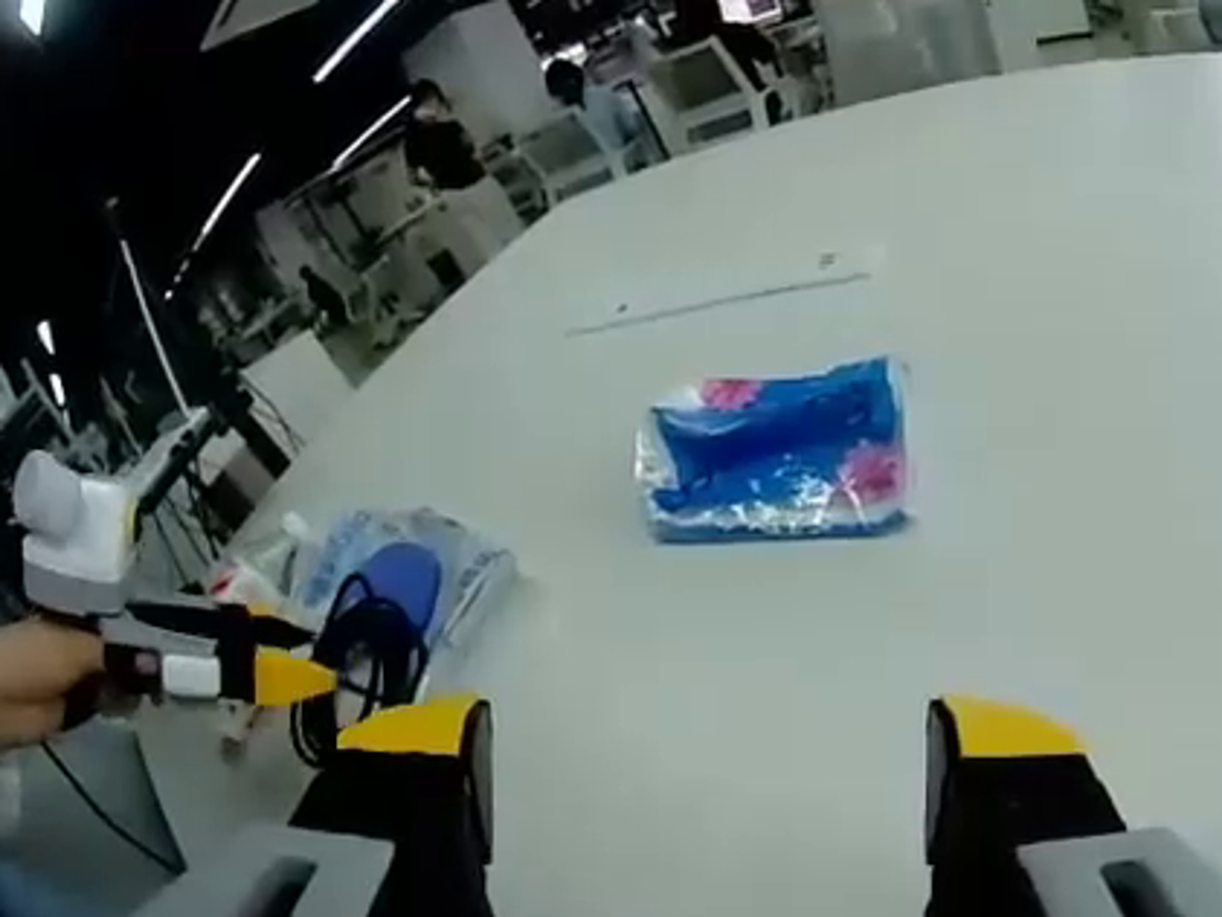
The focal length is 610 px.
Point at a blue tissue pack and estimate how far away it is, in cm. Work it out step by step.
Position in the image: (741, 457)
Edge pixels: (636, 465), (905, 444)
Size in the image = sqrt((905 - 636)^2 + (465 - 444)^2) = 270 px
Real size: about 13.4 cm
Distance from the camera = focal length * real size / size in the image = 610 * 13.4 / 270 = 30.3 cm
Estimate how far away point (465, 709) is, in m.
0.093
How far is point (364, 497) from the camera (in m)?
0.511
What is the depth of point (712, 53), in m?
2.291
